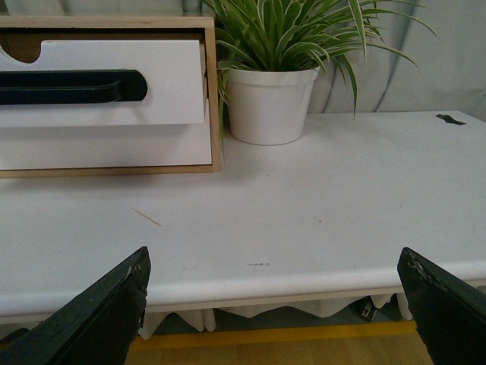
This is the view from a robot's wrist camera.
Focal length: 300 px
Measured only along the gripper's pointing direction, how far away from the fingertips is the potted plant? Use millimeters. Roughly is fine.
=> 416
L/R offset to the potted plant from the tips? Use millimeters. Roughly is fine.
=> right 31
